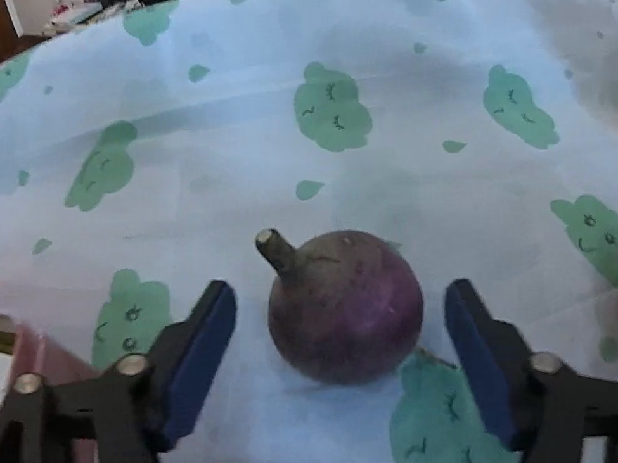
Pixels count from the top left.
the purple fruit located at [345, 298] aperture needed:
4.5 centimeters
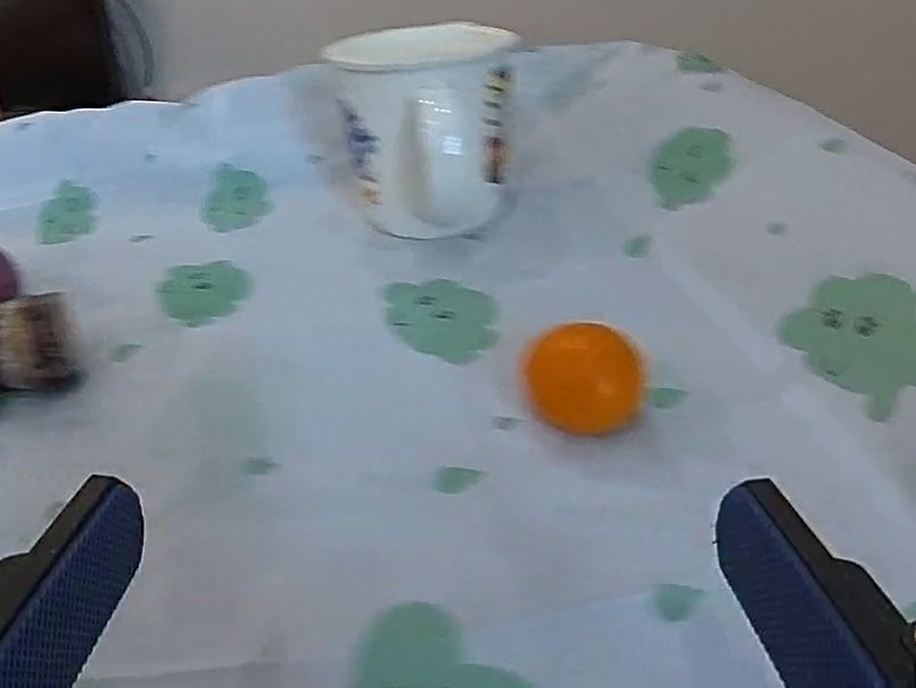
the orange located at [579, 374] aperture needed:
3.9 centimeters
